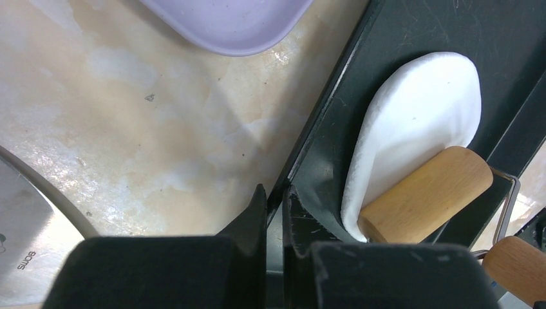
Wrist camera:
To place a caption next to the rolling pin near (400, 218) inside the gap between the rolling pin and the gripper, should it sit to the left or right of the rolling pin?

Left

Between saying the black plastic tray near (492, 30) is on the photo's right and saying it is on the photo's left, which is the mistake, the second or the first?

The second

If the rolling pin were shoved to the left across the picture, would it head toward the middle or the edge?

The middle

